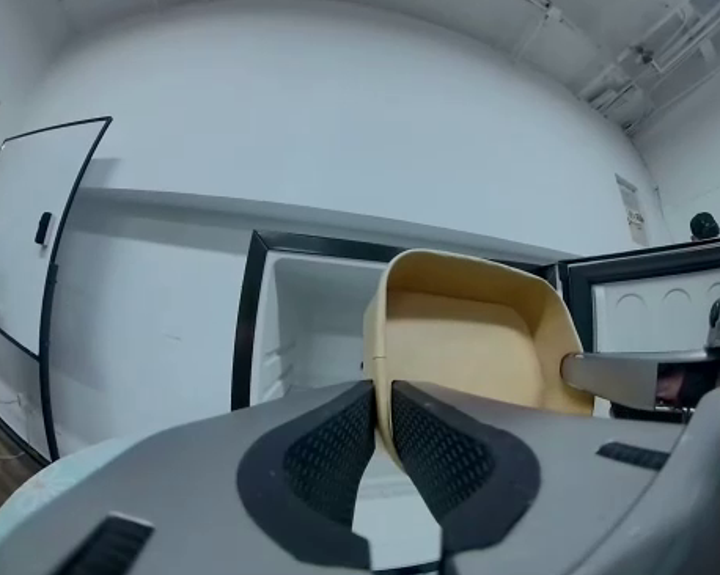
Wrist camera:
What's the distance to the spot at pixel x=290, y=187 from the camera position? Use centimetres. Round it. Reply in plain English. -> The depth is 75 centimetres.
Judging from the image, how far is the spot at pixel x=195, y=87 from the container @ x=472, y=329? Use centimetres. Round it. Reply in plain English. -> The distance is about 137 centimetres.
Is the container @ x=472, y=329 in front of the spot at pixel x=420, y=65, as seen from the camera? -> yes
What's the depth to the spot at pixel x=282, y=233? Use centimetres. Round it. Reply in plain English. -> I'd estimate 25 centimetres.
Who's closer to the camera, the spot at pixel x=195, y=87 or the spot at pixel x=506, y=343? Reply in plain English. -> That would be the spot at pixel x=506, y=343.
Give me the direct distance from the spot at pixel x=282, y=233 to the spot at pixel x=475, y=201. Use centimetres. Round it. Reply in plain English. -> ~85 centimetres
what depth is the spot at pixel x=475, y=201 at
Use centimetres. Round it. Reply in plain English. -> Roughly 84 centimetres.
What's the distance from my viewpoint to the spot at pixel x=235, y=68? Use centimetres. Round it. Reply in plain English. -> 78 centimetres from the camera.
